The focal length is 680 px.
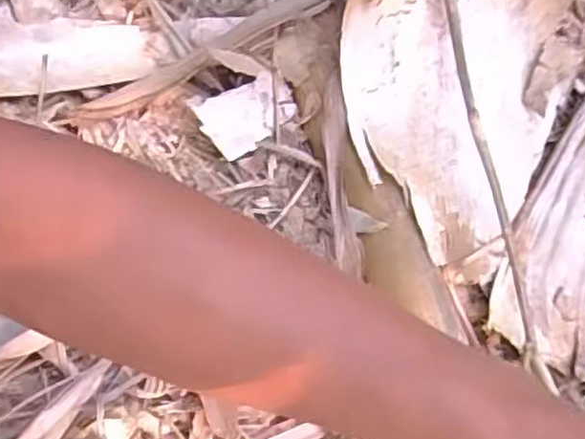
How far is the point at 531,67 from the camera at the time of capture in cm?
75.4

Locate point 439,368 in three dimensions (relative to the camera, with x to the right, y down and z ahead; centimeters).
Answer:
(5.4, 5.4, 25.0)

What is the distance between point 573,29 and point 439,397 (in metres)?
0.723

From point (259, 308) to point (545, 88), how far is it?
606mm

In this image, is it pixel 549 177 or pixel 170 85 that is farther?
pixel 549 177

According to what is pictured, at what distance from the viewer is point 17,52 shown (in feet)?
2.156

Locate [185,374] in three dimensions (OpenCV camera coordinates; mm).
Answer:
(-41, 60, 270)

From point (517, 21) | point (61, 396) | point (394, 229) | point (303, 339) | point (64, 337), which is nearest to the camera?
point (303, 339)

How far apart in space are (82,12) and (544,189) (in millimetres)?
530

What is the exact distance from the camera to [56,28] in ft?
2.200

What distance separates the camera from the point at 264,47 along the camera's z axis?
2.227 feet

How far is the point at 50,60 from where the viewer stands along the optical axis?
656mm

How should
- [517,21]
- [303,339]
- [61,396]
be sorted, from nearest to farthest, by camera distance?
[303,339] < [61,396] < [517,21]

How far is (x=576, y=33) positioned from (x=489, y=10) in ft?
0.484

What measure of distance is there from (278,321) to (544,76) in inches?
23.95

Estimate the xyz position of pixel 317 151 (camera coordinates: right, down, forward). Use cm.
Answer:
(2.5, -6.8, 68.1)

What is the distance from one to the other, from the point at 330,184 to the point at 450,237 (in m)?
0.133

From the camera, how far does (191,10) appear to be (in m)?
0.705

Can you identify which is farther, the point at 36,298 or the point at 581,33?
the point at 581,33

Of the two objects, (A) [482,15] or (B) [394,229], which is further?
(A) [482,15]

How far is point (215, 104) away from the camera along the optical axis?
0.671 metres

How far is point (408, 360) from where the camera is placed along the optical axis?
0.250 meters

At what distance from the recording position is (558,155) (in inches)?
30.38
